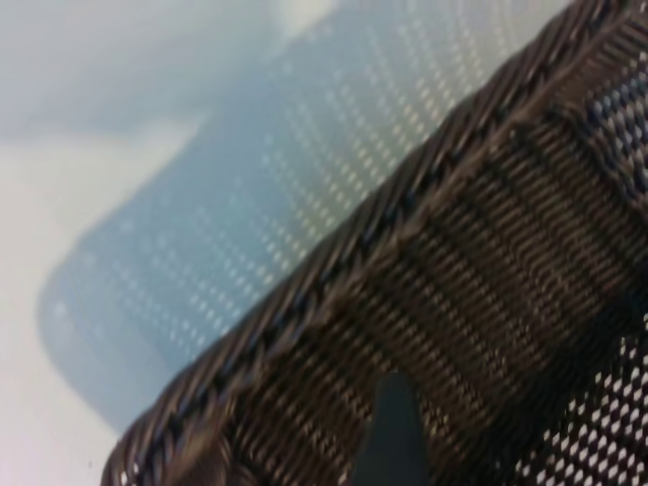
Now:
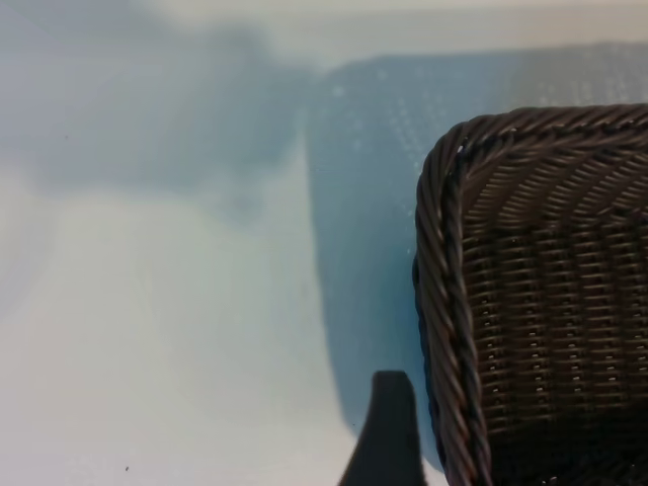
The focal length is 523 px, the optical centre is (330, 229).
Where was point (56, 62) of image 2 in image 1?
out of view
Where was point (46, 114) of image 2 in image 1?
out of view
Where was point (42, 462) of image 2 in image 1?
[35, 439]
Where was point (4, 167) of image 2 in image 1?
out of view
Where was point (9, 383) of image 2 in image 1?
out of view
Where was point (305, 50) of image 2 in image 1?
out of view
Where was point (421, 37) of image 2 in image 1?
out of view
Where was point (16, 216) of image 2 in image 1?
out of view
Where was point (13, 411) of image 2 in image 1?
out of view
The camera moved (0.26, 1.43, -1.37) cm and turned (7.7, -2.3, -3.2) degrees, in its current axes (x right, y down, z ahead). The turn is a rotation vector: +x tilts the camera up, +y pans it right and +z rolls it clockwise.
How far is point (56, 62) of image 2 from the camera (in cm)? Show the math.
In image 1: out of view, so can't triangulate
Estimated depth: about 31.1 cm
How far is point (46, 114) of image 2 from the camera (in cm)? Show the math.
In image 1: out of view, so can't triangulate
Estimated depth: about 30.6 cm
